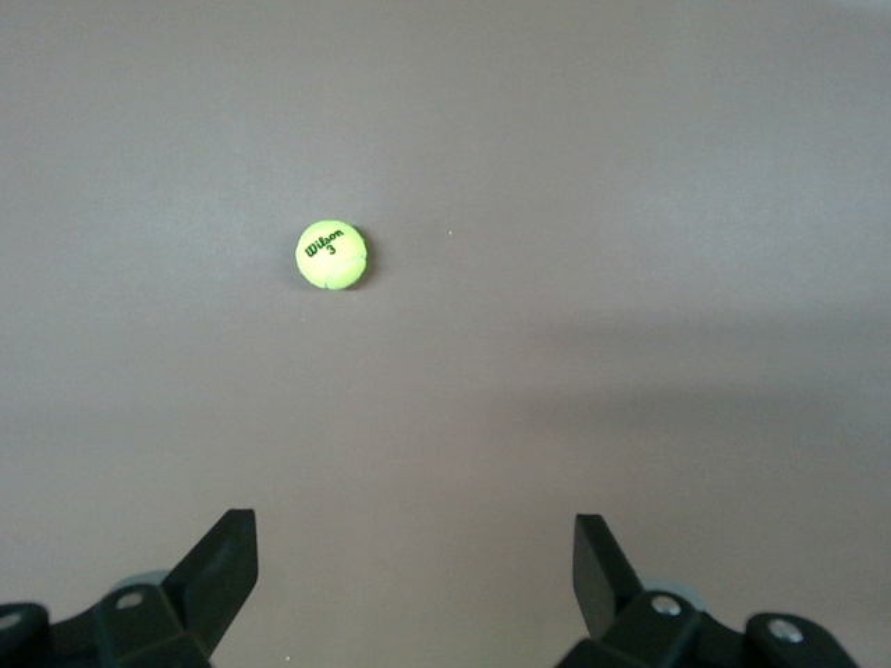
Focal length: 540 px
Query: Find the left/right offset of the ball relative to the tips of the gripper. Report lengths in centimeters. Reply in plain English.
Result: For the fingers to line up with the ball, the hand should shift 10.5 centimetres left.
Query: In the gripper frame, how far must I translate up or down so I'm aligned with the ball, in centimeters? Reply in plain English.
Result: According to the wrist camera, the ball sits relative to the claw's center line at 11.3 centimetres up.
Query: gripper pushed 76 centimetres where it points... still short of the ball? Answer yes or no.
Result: no
